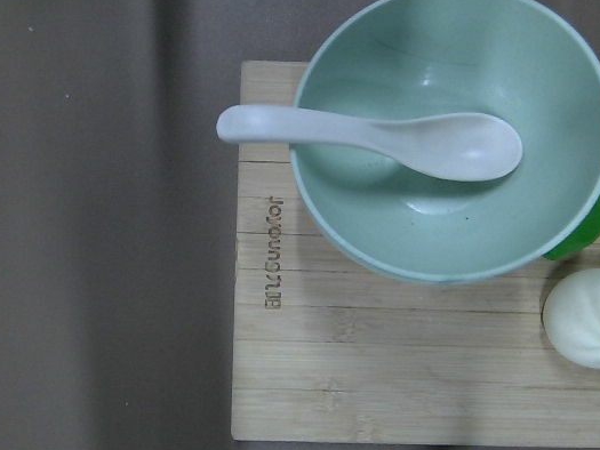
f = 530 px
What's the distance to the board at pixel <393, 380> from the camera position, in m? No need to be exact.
0.33 m.
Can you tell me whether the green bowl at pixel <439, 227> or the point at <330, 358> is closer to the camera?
The green bowl at pixel <439, 227>.
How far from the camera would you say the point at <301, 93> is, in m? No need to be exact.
0.24 m.
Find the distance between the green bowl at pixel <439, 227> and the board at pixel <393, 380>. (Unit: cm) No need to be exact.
12 cm.
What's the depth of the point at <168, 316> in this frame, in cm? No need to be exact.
34 cm.
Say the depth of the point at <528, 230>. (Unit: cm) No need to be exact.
22 cm.
